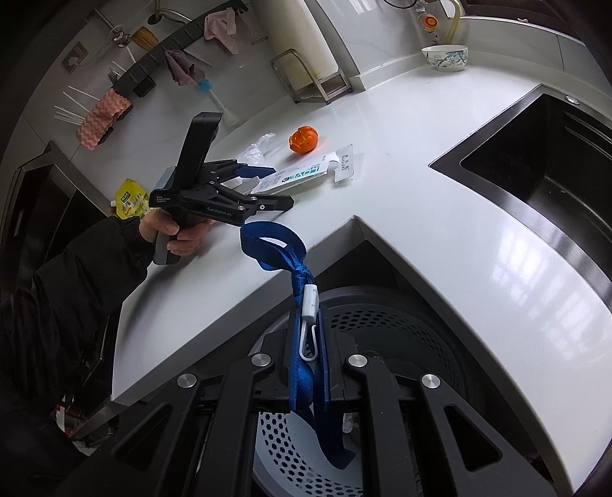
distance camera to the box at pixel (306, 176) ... 25.3 centimetres
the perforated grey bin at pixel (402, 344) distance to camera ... 29.6 centimetres
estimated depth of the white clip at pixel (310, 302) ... 11.3 centimetres
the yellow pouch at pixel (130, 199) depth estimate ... 57.7 centimetres
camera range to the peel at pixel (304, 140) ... 32.3 centimetres
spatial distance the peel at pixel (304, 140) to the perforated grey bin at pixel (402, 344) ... 33.1 centimetres
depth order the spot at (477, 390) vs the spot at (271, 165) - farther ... the spot at (271, 165)
